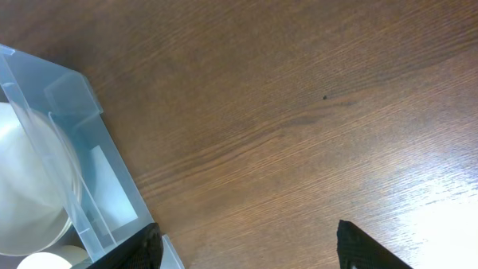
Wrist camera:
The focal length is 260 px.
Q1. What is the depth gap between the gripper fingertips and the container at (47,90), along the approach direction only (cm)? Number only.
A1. 24.1

